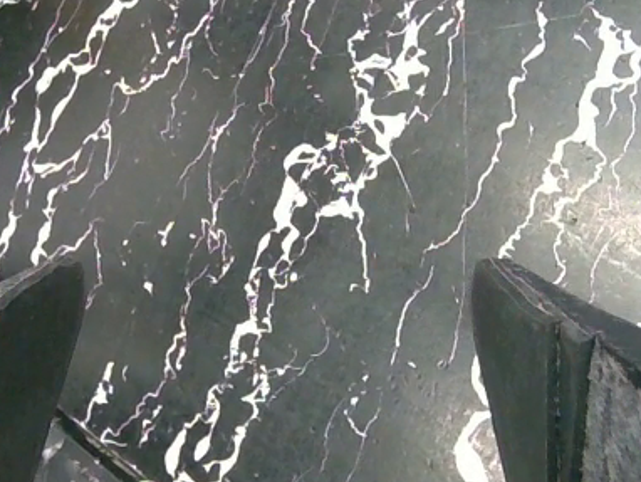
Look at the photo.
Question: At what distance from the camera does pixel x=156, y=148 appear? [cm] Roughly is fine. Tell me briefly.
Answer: In camera coordinates, pixel x=156, y=148 has a depth of 41 cm.

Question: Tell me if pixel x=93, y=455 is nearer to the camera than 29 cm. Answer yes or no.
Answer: No

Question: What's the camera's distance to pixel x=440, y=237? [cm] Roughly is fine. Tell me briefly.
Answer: Pixel x=440, y=237 is at a depth of 34 cm.

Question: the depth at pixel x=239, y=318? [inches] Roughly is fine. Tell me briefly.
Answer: The estimated depth of pixel x=239, y=318 from the camera is 15 in.

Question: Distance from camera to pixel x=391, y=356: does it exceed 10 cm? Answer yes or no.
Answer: Yes

